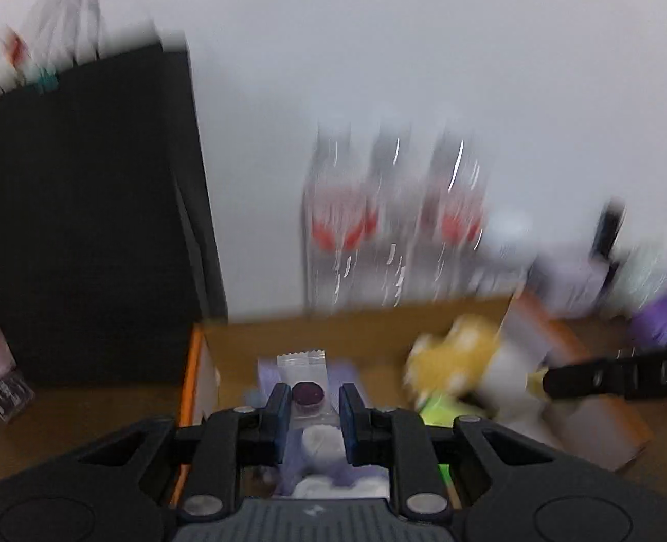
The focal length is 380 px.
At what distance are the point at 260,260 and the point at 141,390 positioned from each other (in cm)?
20.5

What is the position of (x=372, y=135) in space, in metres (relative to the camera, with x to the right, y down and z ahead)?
(0.043, -0.148, 0.402)

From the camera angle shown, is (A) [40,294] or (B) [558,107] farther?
(B) [558,107]

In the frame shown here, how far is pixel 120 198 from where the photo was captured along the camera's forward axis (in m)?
0.277

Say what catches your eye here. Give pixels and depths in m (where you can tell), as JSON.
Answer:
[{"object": "clear snack packet", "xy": [306, 391]}, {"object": "open cardboard box", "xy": [319, 326], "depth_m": 0.357}, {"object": "black paper bag", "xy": [77, 221], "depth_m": 0.280}]

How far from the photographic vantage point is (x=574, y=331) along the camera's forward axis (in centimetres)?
44.1

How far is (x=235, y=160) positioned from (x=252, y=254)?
116 millimetres

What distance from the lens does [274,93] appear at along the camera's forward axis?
366 millimetres

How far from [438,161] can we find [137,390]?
1.363 ft

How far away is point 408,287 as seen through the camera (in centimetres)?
44.8

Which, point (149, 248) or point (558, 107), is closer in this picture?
point (149, 248)

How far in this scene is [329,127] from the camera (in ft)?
1.231

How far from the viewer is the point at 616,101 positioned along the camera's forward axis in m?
0.407

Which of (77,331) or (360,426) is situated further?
(77,331)

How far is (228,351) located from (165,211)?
0.145 metres

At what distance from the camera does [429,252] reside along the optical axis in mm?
424

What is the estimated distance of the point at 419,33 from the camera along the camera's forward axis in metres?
0.351

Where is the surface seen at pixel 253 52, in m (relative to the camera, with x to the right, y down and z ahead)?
(-0.078, -0.223, 0.340)
